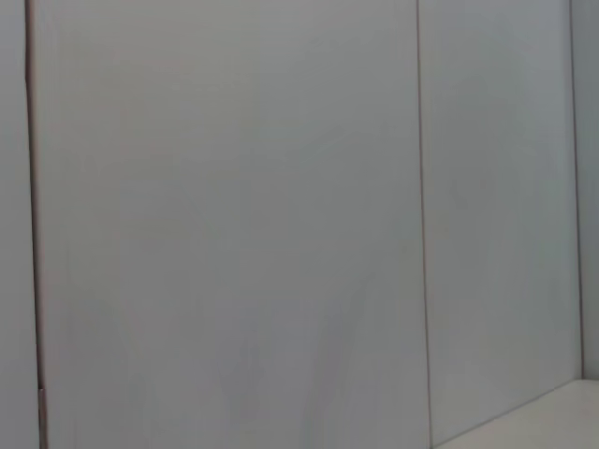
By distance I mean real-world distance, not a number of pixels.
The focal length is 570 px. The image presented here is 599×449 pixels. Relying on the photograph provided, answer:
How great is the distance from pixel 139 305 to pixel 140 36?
182mm

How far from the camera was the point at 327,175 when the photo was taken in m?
0.509

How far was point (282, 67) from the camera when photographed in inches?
18.55

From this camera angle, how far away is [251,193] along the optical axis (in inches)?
17.76

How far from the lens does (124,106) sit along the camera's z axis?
0.379 m

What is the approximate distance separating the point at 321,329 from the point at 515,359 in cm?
36.3

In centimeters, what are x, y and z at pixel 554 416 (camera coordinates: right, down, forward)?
(32.5, 23.6, 71.7)

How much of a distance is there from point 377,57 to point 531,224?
359 millimetres

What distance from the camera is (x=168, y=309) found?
1.321 ft

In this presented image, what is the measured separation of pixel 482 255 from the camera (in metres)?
0.688

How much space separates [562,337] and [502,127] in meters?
0.338

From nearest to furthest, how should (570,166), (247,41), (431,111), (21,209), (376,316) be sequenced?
1. (21,209)
2. (247,41)
3. (376,316)
4. (431,111)
5. (570,166)

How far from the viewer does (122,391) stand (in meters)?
0.381

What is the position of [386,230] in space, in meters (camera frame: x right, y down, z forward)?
(0.092, 0.003, 0.565)

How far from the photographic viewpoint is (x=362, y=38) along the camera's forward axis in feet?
1.762

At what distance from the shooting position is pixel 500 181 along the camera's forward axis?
71.3 centimetres

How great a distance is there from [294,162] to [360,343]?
0.188 metres

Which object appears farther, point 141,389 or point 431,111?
point 431,111

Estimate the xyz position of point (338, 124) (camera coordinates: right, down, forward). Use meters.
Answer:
(0.041, -0.094, 0.517)

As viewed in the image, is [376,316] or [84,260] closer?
[84,260]

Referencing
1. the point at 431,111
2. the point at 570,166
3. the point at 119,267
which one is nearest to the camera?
the point at 119,267

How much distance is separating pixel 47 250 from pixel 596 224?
786 millimetres

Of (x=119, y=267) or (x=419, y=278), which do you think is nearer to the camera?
(x=119, y=267)
